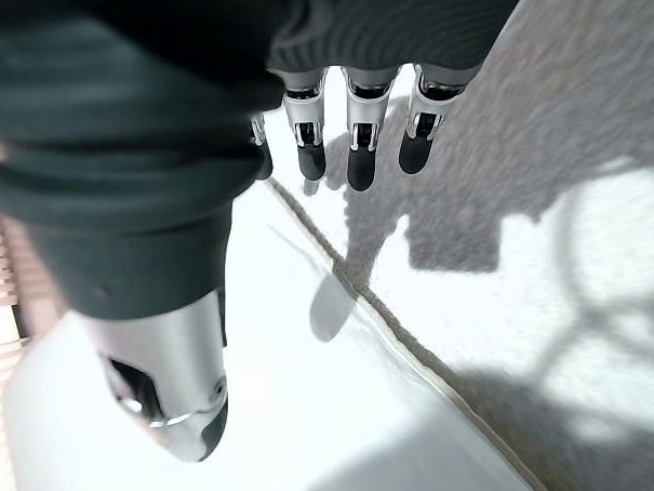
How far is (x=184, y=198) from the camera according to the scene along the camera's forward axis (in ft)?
0.17

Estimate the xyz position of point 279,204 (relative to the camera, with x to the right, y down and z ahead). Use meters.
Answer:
(-0.041, -0.035, 0.295)

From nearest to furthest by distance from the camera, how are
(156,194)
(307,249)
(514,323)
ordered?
(156,194)
(514,323)
(307,249)

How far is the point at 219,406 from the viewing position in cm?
8.1

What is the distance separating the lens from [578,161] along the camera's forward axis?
169 millimetres

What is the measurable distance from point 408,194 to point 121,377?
200 millimetres

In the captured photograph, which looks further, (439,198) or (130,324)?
(439,198)

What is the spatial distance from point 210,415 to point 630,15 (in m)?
0.22

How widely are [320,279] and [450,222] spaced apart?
0.10 metres

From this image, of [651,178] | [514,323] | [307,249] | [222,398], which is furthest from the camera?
[307,249]

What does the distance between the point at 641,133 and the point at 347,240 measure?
16.8 centimetres

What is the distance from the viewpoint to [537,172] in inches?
7.15

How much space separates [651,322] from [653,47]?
118mm

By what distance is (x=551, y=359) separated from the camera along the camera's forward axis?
0.618 feet

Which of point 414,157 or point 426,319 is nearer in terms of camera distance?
point 414,157

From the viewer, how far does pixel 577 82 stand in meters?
0.17

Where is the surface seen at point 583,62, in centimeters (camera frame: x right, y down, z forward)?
(11.6, -8.3, 16.2)

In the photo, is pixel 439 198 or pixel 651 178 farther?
pixel 439 198

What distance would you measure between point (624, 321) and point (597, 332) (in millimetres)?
13

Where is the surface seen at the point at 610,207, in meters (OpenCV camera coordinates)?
(0.130, -0.017, 0.163)

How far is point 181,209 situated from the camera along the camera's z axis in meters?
0.05

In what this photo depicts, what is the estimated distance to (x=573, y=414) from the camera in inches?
7.26

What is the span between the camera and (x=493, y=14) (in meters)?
0.07
